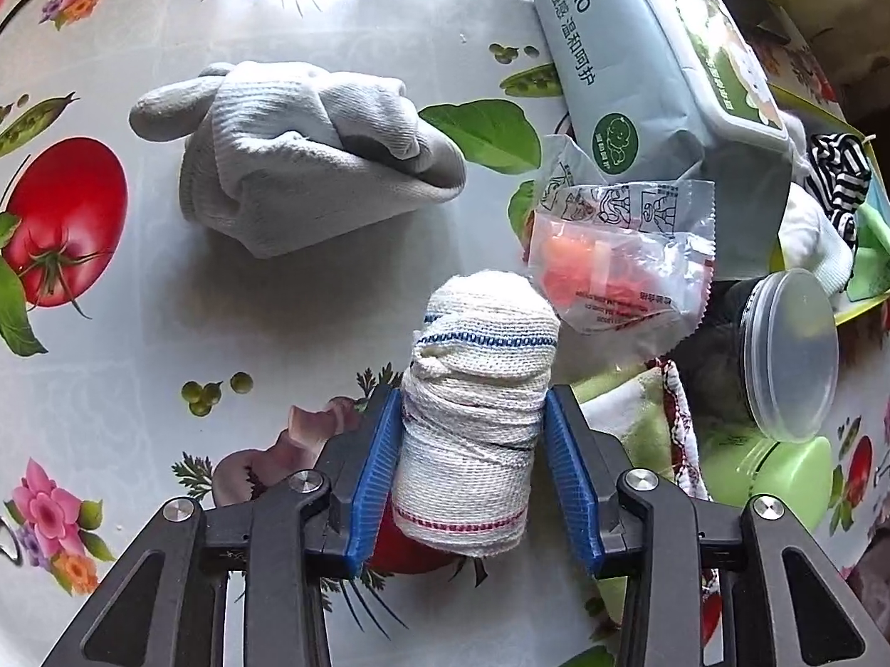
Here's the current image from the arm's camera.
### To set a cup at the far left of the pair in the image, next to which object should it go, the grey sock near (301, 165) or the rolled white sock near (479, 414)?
the grey sock

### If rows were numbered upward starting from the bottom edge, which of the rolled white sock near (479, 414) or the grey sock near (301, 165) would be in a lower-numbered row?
the rolled white sock

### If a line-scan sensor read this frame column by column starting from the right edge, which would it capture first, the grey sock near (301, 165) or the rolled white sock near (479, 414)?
the rolled white sock

